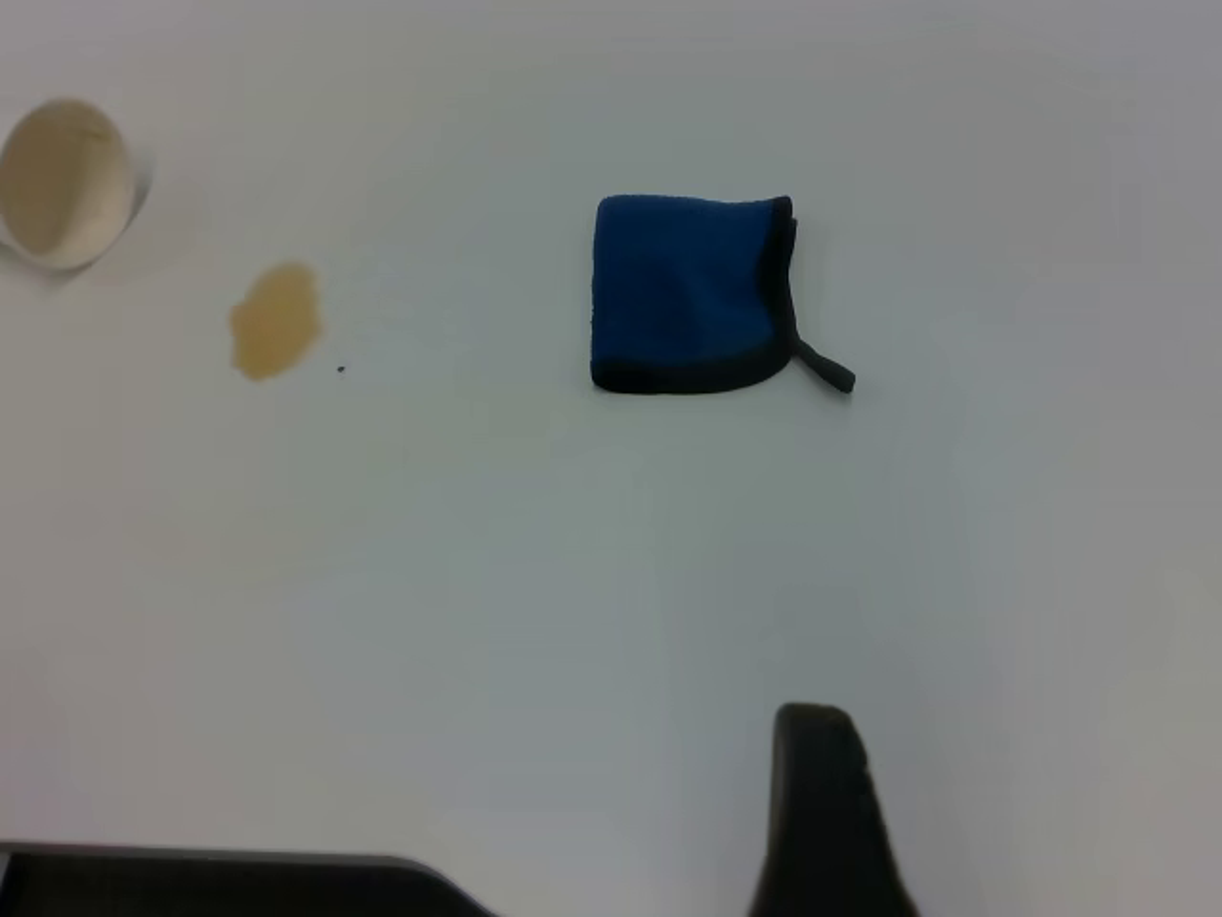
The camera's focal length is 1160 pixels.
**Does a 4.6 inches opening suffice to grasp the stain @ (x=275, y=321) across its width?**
yes

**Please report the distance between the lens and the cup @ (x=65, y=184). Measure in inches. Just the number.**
25.2

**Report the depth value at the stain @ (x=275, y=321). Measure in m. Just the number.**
0.617

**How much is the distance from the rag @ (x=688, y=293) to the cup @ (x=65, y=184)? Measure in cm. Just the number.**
34.6

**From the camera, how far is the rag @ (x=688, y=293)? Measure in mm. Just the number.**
600

